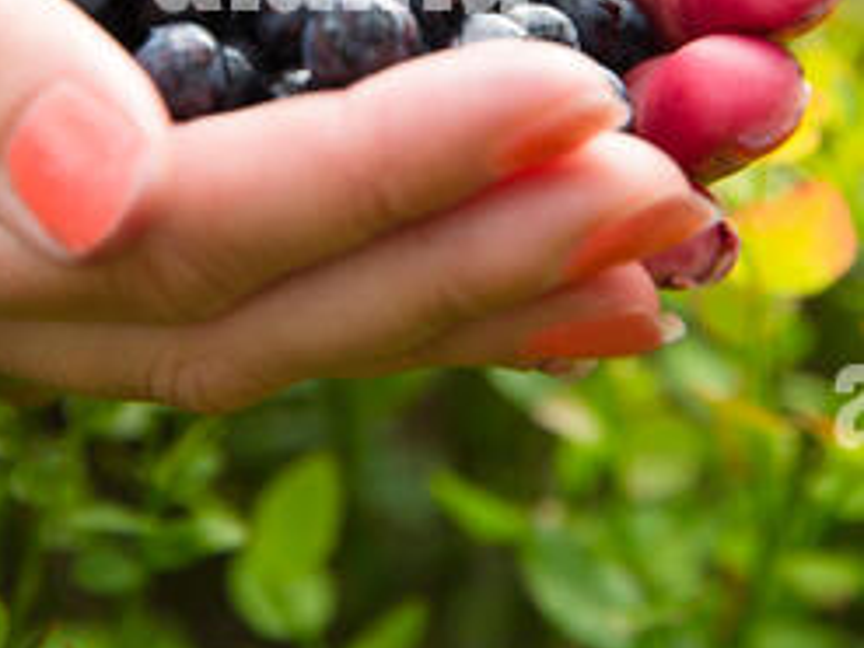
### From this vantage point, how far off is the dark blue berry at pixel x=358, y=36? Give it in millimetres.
The camera is 231 mm from the dark blue berry at pixel x=358, y=36.

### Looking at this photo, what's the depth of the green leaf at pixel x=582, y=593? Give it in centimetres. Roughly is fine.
Somewhere near 27 cm.

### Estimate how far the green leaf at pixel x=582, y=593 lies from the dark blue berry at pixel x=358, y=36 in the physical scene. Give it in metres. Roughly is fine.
Looks like 0.08 m.

